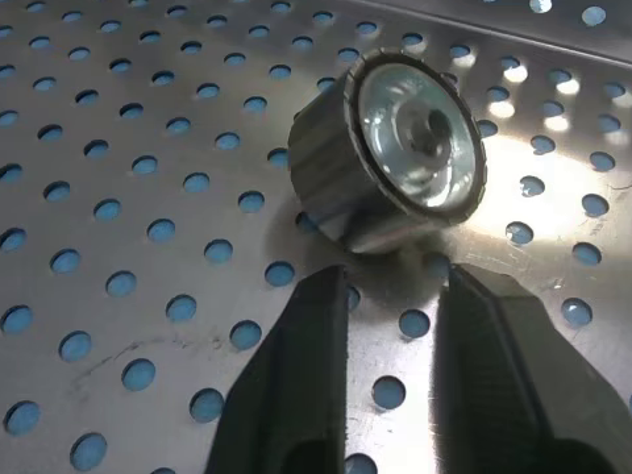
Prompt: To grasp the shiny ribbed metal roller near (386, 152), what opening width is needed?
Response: 4.0 centimetres

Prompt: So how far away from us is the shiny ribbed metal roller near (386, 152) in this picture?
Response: Estimated at 9.7 centimetres.

